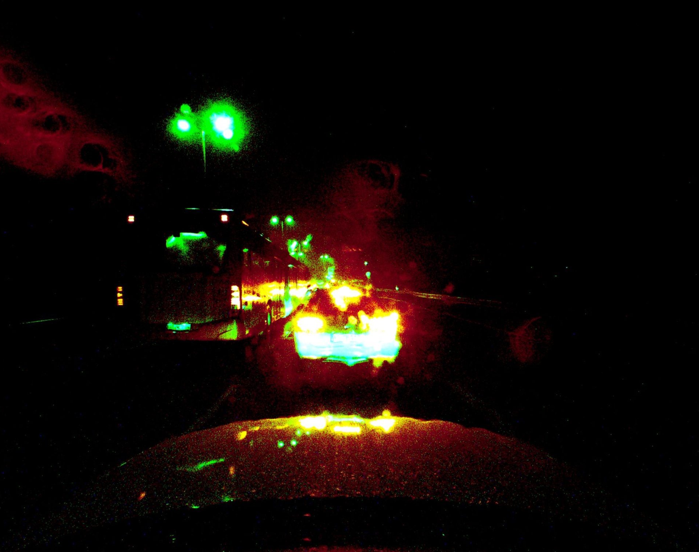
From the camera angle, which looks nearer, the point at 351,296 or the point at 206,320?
the point at 351,296

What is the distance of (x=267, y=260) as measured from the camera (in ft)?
33.2

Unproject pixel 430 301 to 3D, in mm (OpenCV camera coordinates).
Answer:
(5561, 1758, 24510)

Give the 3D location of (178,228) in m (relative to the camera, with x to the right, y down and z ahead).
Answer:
(-3.40, -0.94, 6.90)

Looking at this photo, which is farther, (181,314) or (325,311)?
(181,314)

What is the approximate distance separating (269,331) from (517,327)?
752cm

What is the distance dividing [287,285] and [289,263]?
1.13m

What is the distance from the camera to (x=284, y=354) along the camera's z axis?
24.6ft

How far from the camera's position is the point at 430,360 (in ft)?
22.6

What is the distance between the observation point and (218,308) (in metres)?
6.97

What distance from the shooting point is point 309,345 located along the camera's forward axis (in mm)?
5469

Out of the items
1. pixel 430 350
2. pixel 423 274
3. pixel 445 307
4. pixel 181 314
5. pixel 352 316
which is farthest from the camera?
pixel 423 274

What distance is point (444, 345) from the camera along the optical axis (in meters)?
8.55

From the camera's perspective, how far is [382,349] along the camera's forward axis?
18.0 ft

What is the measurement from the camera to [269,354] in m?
7.50

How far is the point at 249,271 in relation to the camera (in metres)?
7.60

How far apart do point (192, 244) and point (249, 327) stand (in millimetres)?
2069

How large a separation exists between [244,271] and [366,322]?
308cm

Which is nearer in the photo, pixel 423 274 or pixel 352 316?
pixel 352 316

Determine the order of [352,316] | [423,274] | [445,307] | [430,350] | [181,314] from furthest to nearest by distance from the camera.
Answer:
[423,274]
[445,307]
[430,350]
[181,314]
[352,316]

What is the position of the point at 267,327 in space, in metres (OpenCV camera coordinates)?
(-2.36, 1.44, 10.00)

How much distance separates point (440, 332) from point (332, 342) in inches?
241

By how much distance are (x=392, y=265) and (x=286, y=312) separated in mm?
49580
